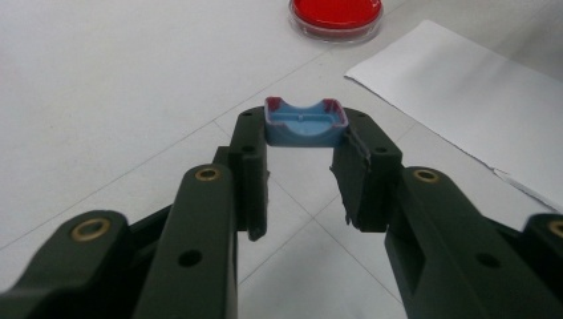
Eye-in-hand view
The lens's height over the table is 141 millimetres.
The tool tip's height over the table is 55 millimetres.
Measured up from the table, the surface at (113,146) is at 0 millimetres.
